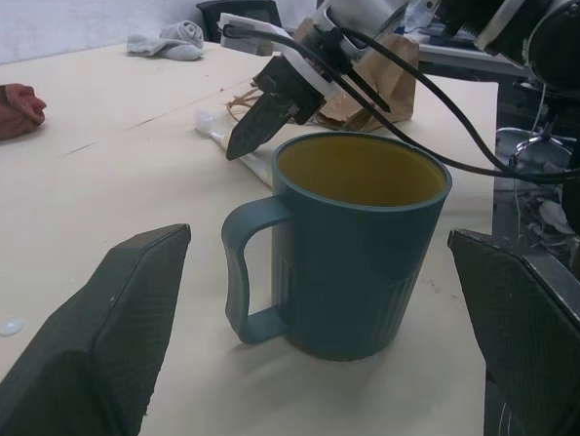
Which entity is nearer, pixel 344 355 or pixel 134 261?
pixel 134 261

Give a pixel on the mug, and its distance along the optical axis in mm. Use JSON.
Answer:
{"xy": [358, 245], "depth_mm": 154}

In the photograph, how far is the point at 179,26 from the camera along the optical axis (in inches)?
29.47

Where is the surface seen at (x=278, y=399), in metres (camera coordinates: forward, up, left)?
(0.177, -0.084, 0.005)

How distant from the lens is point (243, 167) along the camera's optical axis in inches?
14.71

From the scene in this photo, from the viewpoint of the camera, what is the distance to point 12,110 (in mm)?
386

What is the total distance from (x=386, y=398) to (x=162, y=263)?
14.2cm

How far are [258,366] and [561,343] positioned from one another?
0.15 m

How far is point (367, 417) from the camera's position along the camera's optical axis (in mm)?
170

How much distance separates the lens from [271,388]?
0.18m

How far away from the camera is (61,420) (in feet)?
0.18

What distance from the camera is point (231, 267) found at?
0.553 feet

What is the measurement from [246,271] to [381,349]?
88 millimetres

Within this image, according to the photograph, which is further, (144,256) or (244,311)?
(244,311)

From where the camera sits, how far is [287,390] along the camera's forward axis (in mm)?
181

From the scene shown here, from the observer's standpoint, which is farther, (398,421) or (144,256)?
(398,421)

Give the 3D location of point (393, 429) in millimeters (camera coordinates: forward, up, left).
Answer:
(166, -93, -45)

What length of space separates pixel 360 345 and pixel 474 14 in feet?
0.82
